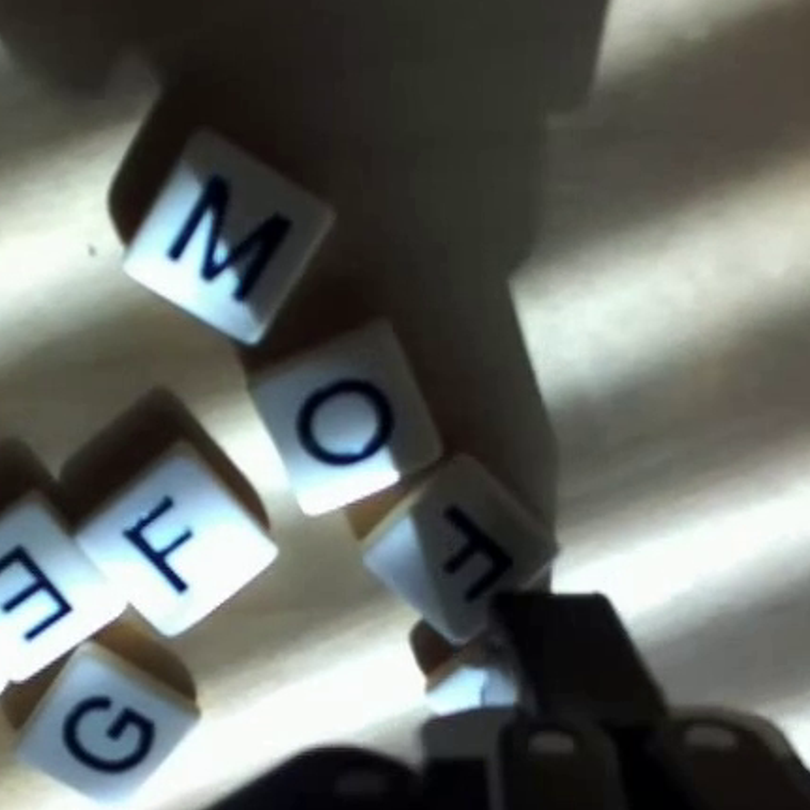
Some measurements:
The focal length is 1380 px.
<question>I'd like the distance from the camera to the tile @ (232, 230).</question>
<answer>0.155 meters.</answer>
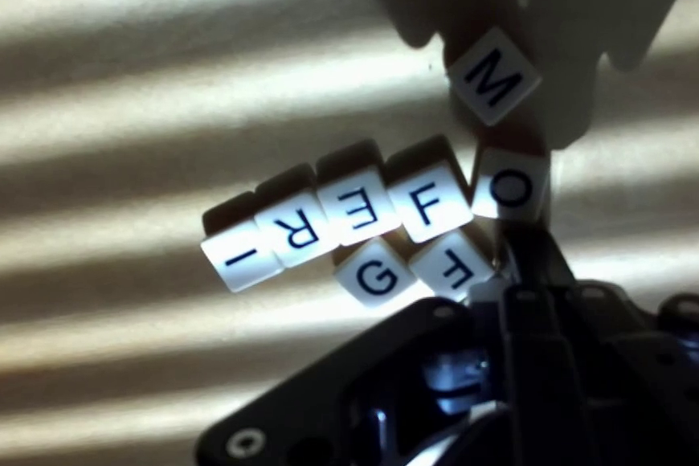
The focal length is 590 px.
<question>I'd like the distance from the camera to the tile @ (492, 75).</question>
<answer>0.148 meters.</answer>
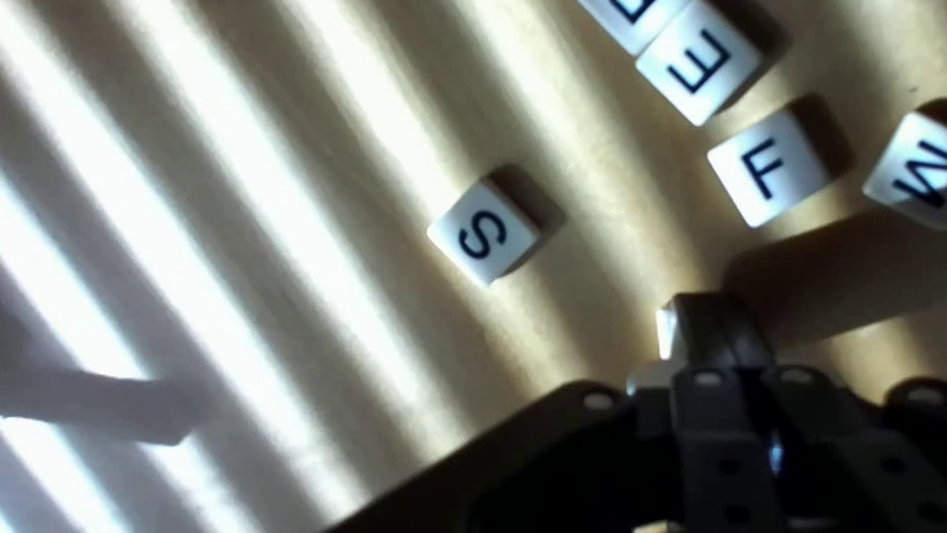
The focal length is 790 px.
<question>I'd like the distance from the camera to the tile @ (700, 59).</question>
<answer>0.154 meters.</answer>
